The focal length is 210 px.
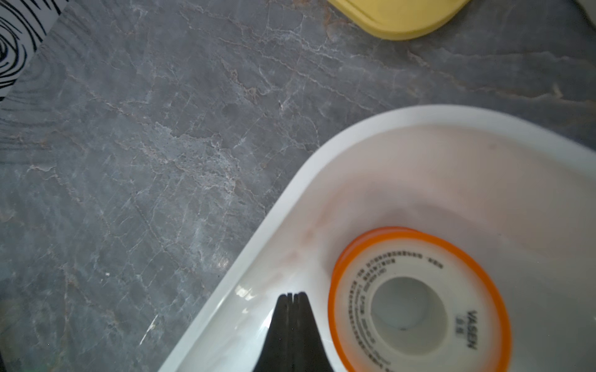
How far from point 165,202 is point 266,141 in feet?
0.313

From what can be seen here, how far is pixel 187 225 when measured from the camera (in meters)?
0.160

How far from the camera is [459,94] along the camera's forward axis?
12.0 cm

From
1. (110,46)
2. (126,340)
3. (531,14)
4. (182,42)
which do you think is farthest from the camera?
(110,46)

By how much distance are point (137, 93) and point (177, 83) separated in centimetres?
4.6

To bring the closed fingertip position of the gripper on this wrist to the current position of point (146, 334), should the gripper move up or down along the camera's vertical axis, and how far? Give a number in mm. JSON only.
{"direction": "down", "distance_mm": 55}

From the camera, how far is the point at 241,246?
0.146 meters

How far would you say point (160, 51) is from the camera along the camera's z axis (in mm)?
190

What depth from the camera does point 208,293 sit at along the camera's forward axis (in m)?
0.148

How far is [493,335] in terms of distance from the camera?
8.3 cm

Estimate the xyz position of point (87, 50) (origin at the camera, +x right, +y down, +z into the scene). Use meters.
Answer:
(-0.217, -0.133, 0.221)

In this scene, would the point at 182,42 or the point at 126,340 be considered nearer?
the point at 126,340

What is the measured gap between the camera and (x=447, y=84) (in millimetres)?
122

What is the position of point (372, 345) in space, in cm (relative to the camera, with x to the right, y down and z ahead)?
(3.7, 6.8, 9.5)

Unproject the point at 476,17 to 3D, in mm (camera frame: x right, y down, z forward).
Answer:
(109, -92, 122)

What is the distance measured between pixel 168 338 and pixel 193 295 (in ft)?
0.118

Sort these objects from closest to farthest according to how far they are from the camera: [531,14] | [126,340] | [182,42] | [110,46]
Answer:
1. [531,14]
2. [126,340]
3. [182,42]
4. [110,46]

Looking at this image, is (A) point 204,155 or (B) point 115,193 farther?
(B) point 115,193

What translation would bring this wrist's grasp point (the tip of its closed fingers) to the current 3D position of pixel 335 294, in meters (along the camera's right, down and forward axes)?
(0.020, -0.003, 0.003)

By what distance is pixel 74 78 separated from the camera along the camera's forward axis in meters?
0.221

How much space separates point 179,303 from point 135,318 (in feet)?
0.143

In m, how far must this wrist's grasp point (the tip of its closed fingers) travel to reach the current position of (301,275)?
0.033

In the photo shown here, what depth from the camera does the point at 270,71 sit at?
15.6 centimetres

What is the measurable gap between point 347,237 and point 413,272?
37 millimetres

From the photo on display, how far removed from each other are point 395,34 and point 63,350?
1.118ft

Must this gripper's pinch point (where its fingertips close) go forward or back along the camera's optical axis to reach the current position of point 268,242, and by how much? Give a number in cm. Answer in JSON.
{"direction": "back", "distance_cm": 2.0}

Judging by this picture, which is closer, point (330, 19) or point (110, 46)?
point (330, 19)
